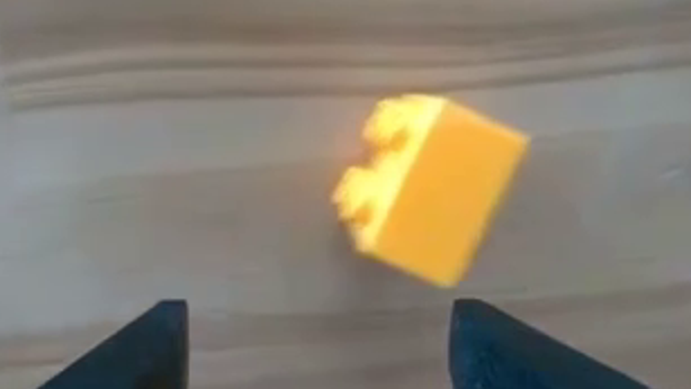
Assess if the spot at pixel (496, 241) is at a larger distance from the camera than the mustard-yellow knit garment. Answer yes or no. There isn't a mustard-yellow knit garment in this view.
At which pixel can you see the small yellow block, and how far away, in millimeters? (428, 190), 141 millimeters
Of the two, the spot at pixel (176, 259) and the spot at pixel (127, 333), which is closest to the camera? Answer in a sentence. It looks like the spot at pixel (127, 333) is nearer.
